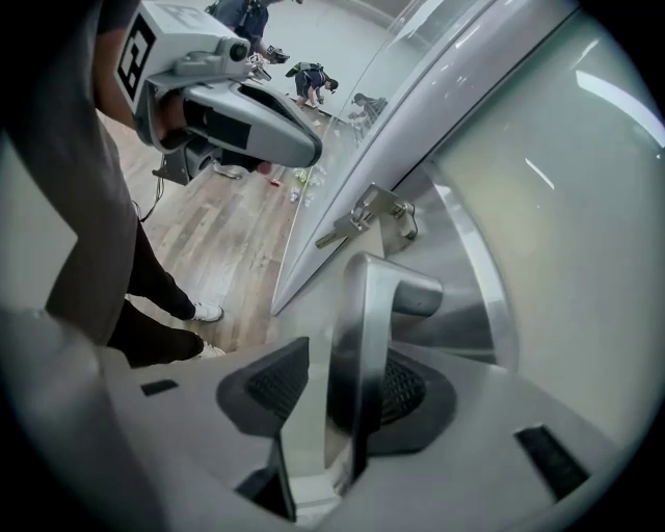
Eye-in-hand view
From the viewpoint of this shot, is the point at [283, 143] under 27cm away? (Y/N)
Y
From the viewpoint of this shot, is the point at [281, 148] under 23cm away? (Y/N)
Y
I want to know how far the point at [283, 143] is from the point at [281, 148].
Roughly 4mm in a straight line.
